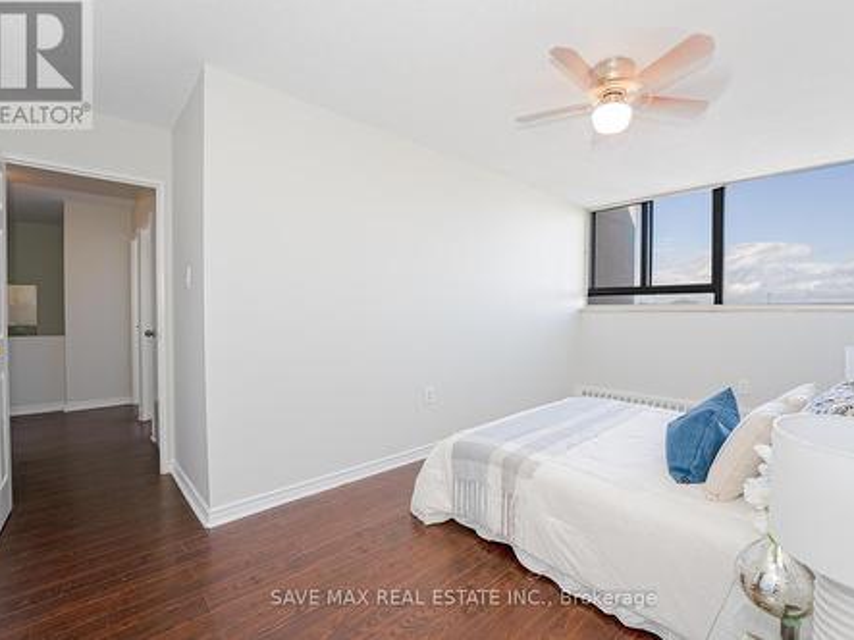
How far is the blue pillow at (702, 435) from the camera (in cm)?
172.5
